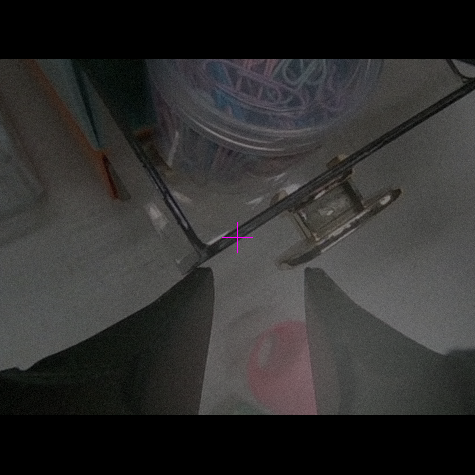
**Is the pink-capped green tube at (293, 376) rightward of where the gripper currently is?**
Yes.

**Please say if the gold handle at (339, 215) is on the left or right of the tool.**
right

